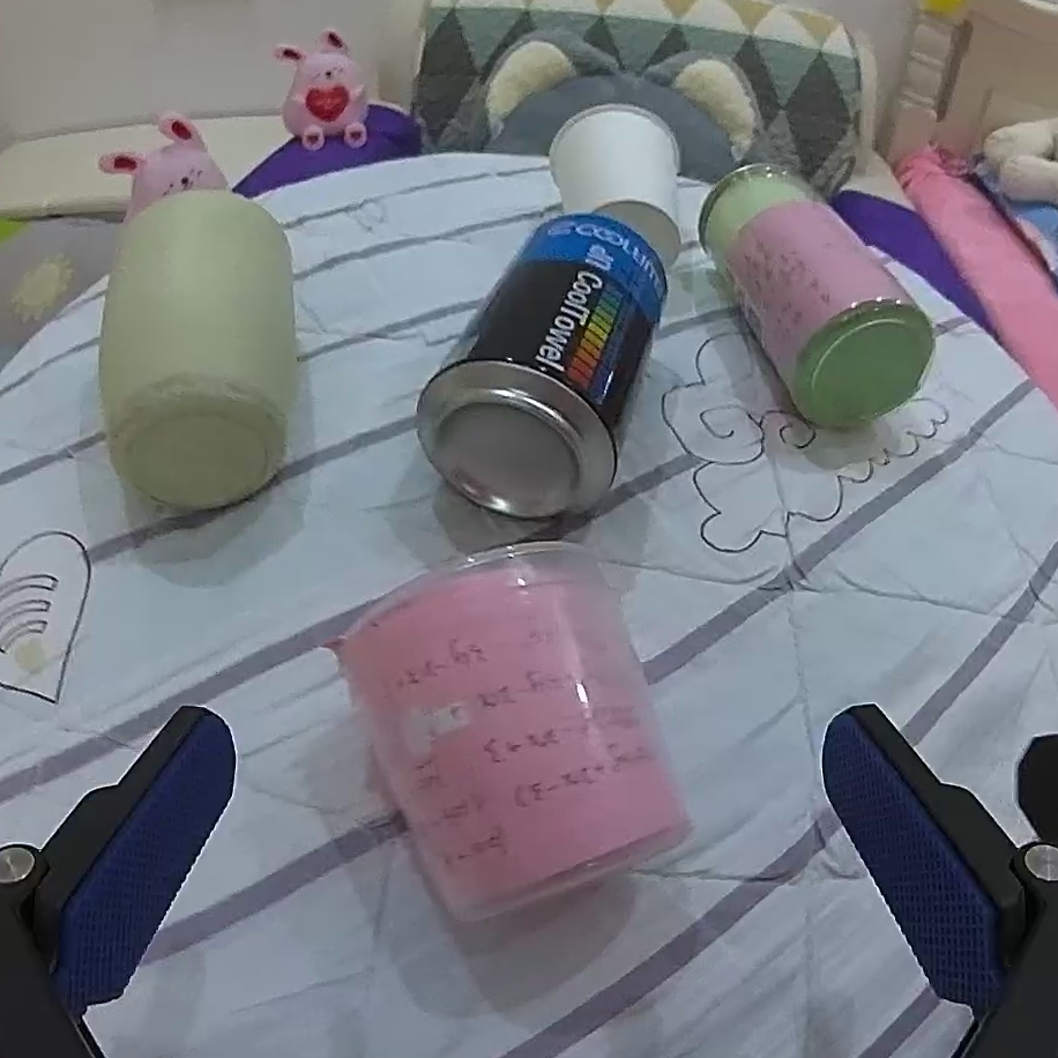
Measure the width of the pink cup at (x=497, y=687) from the image.
A. 11.7 cm B. 3.0 cm C. 5.9 cm D. 23.2 cm
=> C.
Can you tell me whether the pale green cylinder at (x=195, y=364) or the white paper cup at (x=612, y=156) is closer to the camera?
A. the white paper cup B. the pale green cylinder
=> B.
What's the straight distance from the patterned cushion at (x=805, y=67) over to the pink cup at (x=497, y=687)?
A. 105.6 cm B. 61.3 cm
=> A.
